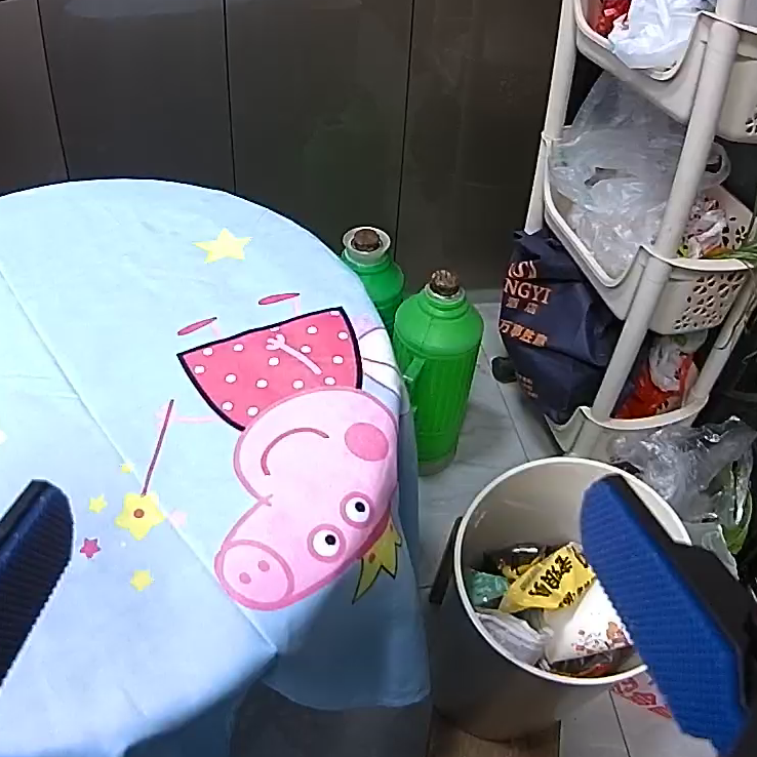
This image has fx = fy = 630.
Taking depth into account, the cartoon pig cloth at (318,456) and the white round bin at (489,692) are 25.6 centimetres apart.
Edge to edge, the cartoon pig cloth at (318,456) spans 8.5 centimetres.
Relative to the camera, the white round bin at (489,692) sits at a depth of 41.8 centimetres.
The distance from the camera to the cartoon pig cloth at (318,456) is 37.4 centimetres.
